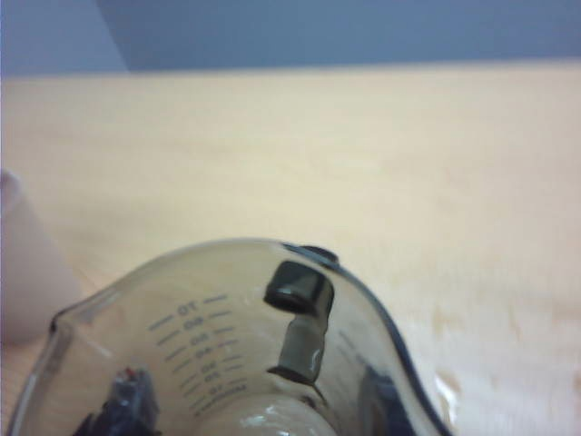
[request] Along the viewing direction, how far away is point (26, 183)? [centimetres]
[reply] Close to 44.3 cm.
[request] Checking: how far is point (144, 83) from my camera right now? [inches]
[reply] About 24.5 in from the camera.
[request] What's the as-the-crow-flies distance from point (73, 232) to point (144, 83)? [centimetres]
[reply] It's about 34.5 cm.
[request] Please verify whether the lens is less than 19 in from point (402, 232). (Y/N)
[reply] Y
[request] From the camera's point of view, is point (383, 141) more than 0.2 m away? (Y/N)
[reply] Y
